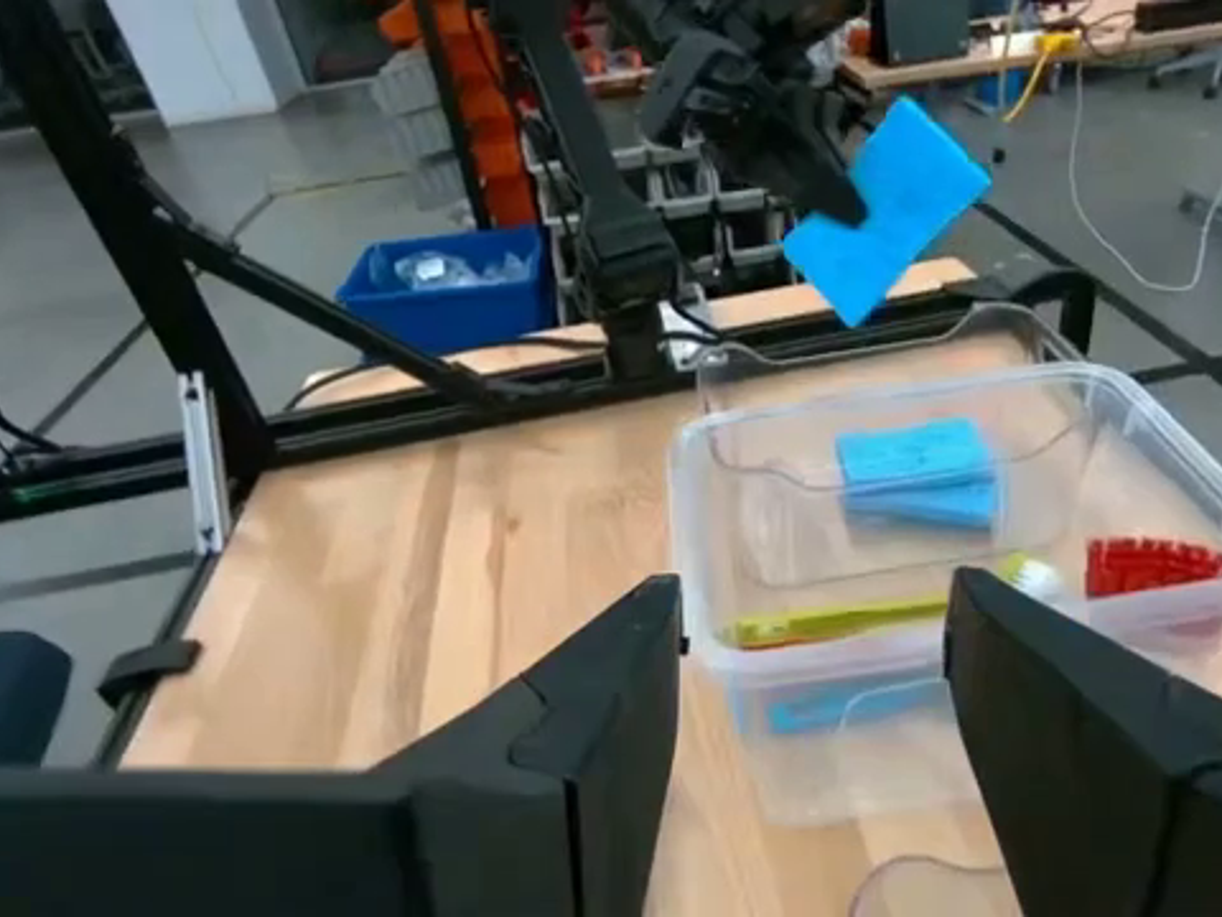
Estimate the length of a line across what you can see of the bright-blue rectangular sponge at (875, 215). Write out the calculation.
True span ≈ 10.3 cm
Edges: (812, 283), (949, 136)
Span in pixels = √((949 − 812)² + (283 − 136)²) = 201 px
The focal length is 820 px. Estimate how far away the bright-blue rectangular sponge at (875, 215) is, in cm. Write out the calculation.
Depth = focal length × true span ÷ span in pixels = 820 × 10.3 ÷ 201 = 42.0 cm
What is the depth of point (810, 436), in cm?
49.0
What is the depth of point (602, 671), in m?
0.075
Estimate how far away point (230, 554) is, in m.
0.652
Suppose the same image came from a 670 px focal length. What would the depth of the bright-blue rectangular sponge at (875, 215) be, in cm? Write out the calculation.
Depth = focal length × true span ÷ span in pixels = 670 × 10.3 ÷ 201 = 34.3 cm
